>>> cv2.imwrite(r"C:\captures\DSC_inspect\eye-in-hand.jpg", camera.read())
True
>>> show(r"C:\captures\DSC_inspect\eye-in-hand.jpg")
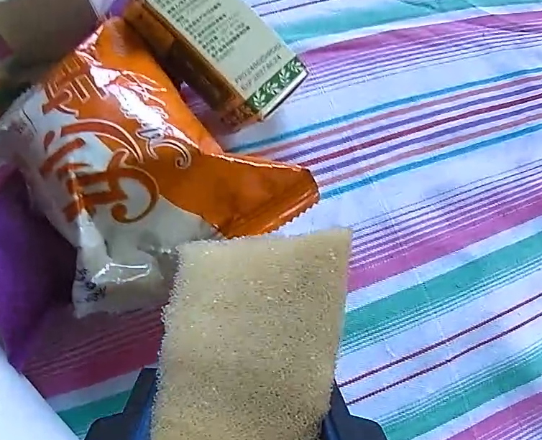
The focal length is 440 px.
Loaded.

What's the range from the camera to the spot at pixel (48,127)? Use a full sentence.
Judging by eye, the spot at pixel (48,127) is 127 mm from the camera.
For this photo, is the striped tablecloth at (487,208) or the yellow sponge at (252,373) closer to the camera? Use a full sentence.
Comparing how far the striped tablecloth at (487,208) and the yellow sponge at (252,373) are from the camera, the nearer is the yellow sponge.
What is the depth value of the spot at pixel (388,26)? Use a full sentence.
Looking through the camera, the spot at pixel (388,26) is about 207 mm away.
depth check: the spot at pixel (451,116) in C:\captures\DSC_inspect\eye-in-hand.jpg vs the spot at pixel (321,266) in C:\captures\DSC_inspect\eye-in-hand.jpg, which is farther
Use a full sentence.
Of the spot at pixel (451,116) in C:\captures\DSC_inspect\eye-in-hand.jpg and the spot at pixel (321,266) in C:\captures\DSC_inspect\eye-in-hand.jpg, the camera is farther from the spot at pixel (451,116) in C:\captures\DSC_inspect\eye-in-hand.jpg.
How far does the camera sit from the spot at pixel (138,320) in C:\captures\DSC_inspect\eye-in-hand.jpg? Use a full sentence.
Judging by eye, the spot at pixel (138,320) in C:\captures\DSC_inspect\eye-in-hand.jpg is 164 mm from the camera.
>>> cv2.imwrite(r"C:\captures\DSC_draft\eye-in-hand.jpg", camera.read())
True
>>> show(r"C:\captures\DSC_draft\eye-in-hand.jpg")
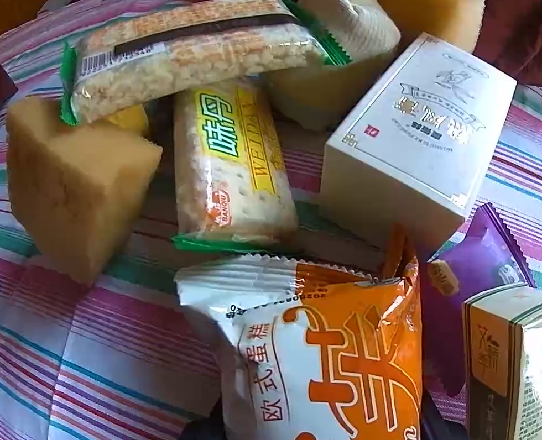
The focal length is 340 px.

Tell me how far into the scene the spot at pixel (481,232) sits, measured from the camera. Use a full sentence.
From where the picture was taken, the spot at pixel (481,232) is about 118 mm away.
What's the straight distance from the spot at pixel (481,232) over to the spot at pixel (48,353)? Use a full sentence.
The estimated distance from the spot at pixel (48,353) to the spot at pixel (481,232) is 206 mm.
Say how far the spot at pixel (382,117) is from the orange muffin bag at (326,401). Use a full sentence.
The 3D distance between the spot at pixel (382,117) and the orange muffin bag at (326,401) comes to 94 mm.
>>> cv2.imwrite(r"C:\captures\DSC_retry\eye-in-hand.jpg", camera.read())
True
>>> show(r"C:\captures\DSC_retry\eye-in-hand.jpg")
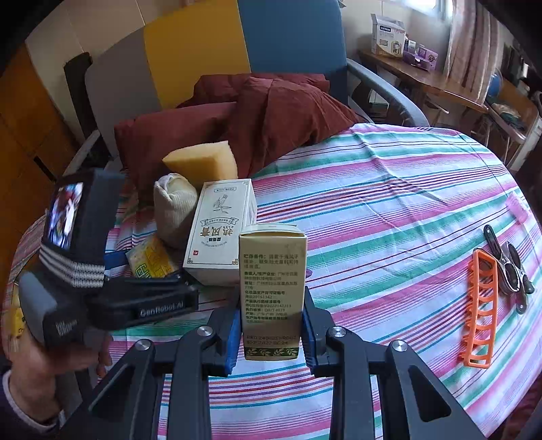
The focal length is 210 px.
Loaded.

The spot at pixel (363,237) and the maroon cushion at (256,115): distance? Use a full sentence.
A straight line from the spot at pixel (363,237) to the maroon cushion at (256,115) would be 195 mm long.
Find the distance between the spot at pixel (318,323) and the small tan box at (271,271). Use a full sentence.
The straight-line distance between the spot at pixel (318,323) and the small tan box at (271,271) is 33 mm.
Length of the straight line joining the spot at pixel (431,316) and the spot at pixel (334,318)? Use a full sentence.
Between the spot at pixel (431,316) and the spot at pixel (334,318), the distance is 112 mm.
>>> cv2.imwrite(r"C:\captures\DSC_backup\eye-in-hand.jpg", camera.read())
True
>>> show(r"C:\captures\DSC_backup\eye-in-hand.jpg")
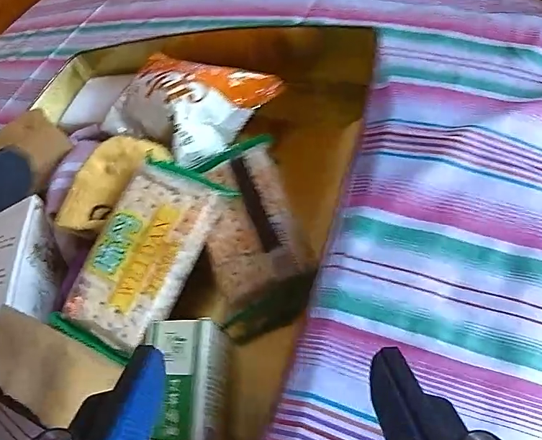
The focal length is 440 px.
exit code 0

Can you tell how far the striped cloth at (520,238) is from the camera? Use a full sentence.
The distance between the lens and the striped cloth at (520,238) is 209 mm.
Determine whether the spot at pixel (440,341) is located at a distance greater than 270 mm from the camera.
no
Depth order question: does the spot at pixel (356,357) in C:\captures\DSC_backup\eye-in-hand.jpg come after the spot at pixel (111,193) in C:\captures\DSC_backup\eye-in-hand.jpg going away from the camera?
no
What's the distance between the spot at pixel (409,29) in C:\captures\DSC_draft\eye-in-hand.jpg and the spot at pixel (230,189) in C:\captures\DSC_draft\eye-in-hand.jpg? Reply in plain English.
Straight-line distance, the spot at pixel (409,29) in C:\captures\DSC_draft\eye-in-hand.jpg to the spot at pixel (230,189) in C:\captures\DSC_draft\eye-in-hand.jpg: 120 mm.
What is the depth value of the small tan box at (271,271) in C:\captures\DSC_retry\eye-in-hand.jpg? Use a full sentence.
The camera sees the small tan box at (271,271) in C:\captures\DSC_retry\eye-in-hand.jpg at a depth of 95 mm.
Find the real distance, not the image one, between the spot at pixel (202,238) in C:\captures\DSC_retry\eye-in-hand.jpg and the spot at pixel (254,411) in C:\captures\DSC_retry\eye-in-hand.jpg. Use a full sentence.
Between the spot at pixel (202,238) in C:\captures\DSC_retry\eye-in-hand.jpg and the spot at pixel (254,411) in C:\captures\DSC_retry\eye-in-hand.jpg, the distance is 165 mm.
